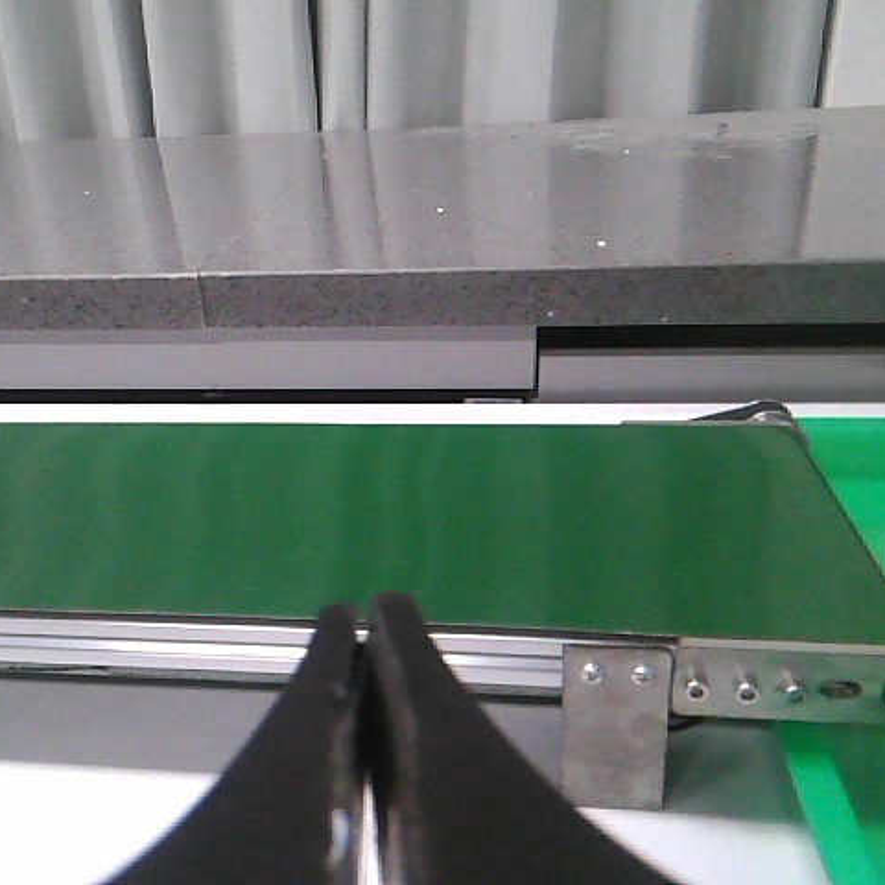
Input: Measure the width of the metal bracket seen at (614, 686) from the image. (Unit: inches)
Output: About 1.3 inches, judging by the image.
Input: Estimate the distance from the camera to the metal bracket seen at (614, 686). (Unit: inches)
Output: Approximately 11.5 inches.
